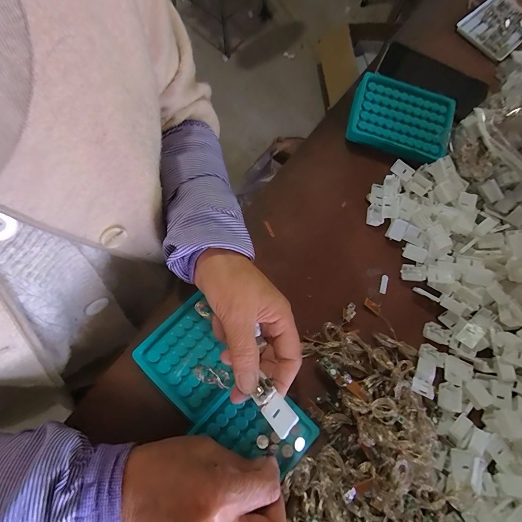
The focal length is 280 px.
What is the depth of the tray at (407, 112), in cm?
38.1
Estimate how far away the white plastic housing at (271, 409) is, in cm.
21.5
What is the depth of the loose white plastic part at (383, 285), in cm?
33.9
